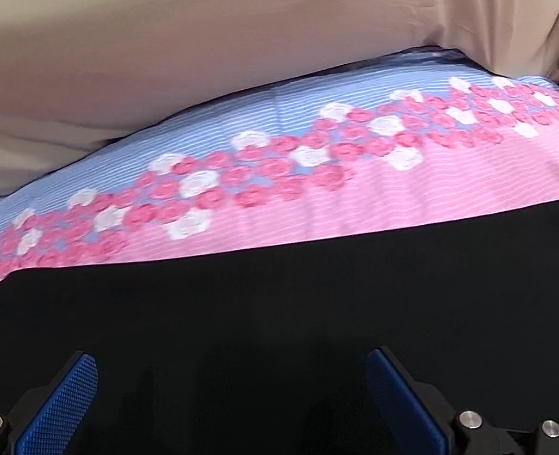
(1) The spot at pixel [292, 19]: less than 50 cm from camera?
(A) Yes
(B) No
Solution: (A)
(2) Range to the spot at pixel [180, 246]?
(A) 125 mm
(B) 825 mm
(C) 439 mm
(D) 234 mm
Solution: (D)
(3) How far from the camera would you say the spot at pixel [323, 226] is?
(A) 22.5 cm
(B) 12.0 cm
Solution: (A)
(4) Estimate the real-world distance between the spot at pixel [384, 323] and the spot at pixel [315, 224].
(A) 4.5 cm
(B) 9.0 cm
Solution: (B)
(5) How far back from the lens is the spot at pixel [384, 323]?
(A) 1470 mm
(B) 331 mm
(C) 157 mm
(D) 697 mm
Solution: (C)
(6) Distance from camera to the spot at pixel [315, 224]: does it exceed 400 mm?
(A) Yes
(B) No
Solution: (B)
